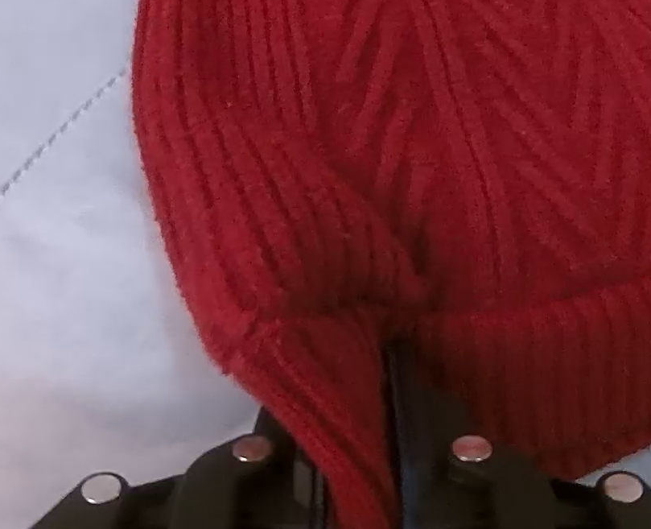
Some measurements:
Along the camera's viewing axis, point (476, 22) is 14.2cm out.
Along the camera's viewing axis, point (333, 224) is 10.9cm out.
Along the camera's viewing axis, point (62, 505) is 6.3cm out.
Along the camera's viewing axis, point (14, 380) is 11.5cm out.
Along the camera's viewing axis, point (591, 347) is 11.9cm out.
